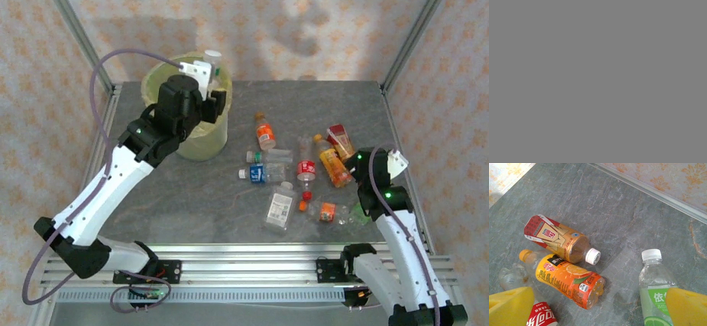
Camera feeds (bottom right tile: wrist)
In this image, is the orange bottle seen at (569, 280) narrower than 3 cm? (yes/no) No.
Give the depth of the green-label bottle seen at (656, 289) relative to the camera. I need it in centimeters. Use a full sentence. The green-label bottle seen at (656, 289) sits 19.2 cm from the camera.
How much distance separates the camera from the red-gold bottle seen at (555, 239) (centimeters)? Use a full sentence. The red-gold bottle seen at (555, 239) has a depth from the camera of 26.4 cm.
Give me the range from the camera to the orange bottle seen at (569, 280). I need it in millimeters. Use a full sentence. The depth of the orange bottle seen at (569, 280) is 229 mm.
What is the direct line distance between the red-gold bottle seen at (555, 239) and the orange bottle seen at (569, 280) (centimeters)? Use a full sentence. The Euclidean distance from the red-gold bottle seen at (555, 239) to the orange bottle seen at (569, 280) measures 8.7 cm.
